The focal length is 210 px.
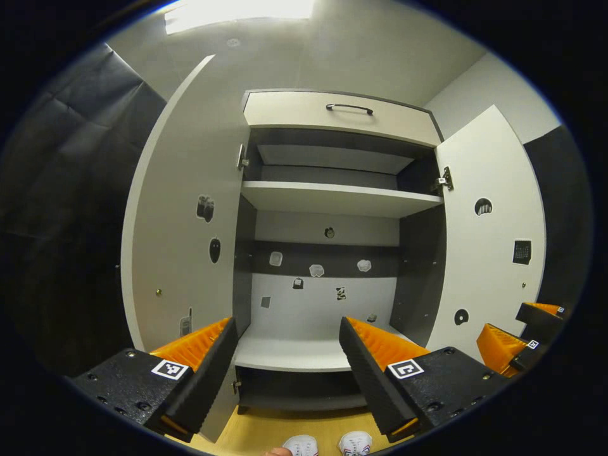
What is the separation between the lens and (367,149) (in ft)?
1.583

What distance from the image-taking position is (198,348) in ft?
0.286

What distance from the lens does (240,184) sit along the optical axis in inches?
15.54

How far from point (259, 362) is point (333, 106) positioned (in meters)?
0.690

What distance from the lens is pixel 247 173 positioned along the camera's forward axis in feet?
1.462

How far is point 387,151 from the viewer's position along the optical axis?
1.551 ft

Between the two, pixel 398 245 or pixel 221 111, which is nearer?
pixel 221 111

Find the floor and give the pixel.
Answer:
[295,424]

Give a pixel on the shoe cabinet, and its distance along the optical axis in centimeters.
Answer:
(336,201), 44.4 centimeters

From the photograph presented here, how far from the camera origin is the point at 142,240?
0.125m

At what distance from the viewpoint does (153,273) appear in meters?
0.139

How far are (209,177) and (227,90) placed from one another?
0.182m

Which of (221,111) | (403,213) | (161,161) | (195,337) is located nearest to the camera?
(195,337)

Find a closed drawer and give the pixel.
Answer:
(339, 117)

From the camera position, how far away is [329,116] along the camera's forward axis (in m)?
0.399

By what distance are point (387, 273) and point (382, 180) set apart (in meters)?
0.353

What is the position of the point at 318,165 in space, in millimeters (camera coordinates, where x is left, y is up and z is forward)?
(-50, 225, 617)

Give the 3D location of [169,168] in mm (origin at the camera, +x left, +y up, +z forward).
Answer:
(126, 66, 153)

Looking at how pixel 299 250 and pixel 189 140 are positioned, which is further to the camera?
pixel 299 250

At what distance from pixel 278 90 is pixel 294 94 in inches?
1.84
